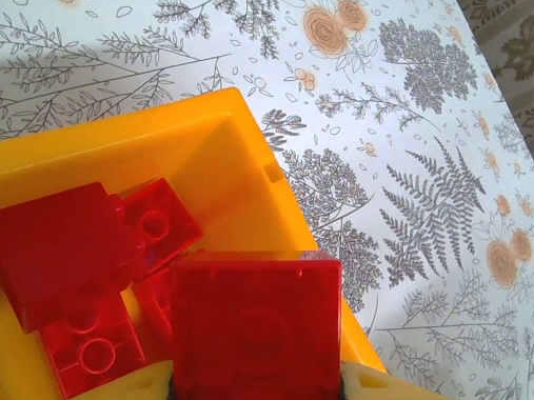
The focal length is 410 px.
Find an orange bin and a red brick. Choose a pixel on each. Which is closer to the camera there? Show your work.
Orange bin: pixel (171, 128), depth ≈ 13.2 cm
Red brick: pixel (255, 339), depth ≈ 7.9 cm
Depths: 7.9 < 13.2
Closer to the camera: red brick
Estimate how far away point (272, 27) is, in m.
0.277
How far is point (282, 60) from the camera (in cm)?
27.5
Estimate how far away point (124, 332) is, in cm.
15.9
